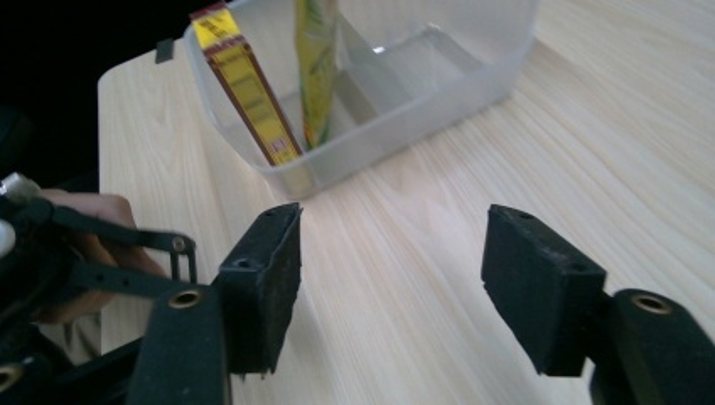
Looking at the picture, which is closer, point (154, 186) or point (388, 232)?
point (388, 232)

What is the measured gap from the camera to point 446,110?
0.275m

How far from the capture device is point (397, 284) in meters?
0.236

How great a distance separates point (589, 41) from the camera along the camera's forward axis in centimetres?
32.2

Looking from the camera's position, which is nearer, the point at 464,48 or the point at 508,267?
the point at 508,267

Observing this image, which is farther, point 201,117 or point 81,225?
point 201,117

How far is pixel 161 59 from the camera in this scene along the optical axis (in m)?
0.438

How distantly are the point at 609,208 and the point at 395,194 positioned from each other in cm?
14.1

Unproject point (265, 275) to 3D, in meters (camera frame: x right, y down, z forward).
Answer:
(-0.017, 0.014, 0.070)

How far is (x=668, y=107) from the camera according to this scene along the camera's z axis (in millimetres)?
270

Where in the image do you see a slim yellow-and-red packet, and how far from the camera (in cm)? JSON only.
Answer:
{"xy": [243, 83], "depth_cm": 20.3}

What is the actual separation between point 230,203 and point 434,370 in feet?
0.649

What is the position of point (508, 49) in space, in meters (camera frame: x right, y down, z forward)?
(0.123, -0.124, 0.296)

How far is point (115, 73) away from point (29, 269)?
385 mm

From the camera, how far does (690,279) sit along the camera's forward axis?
8.07 inches

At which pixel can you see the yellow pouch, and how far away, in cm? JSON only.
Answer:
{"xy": [316, 68], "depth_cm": 22.0}

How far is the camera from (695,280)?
0.204 metres

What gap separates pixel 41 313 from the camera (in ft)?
0.537

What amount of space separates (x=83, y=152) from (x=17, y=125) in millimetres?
824
